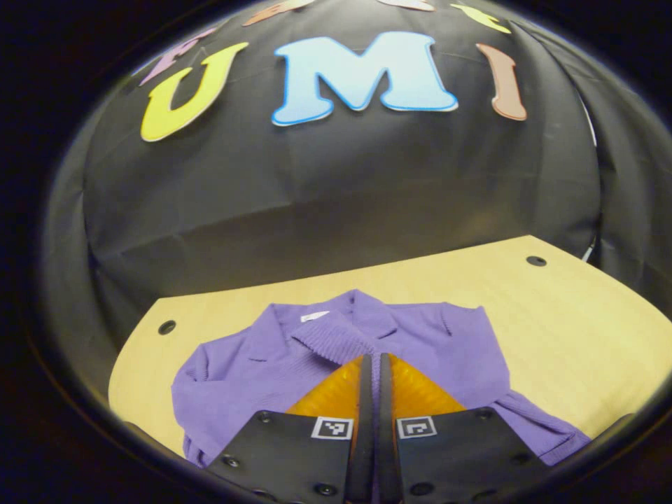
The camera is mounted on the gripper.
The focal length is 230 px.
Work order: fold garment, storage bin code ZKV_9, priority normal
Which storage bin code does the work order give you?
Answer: The work order gives storage bin code ZKV_9.
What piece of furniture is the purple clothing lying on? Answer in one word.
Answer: Table
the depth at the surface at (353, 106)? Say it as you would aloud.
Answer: thirty-six centimetres
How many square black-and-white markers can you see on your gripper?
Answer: There are two square markers on my gripper.
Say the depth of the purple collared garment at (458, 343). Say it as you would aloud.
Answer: twenty-five centimetres
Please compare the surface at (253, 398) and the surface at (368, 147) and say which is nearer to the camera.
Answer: the surface at (253, 398)
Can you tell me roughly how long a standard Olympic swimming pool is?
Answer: 50 metres
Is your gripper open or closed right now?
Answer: My gripper is closed, or very nearly so.
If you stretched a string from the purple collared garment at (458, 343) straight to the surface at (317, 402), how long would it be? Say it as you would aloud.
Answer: twenty-five centimetres
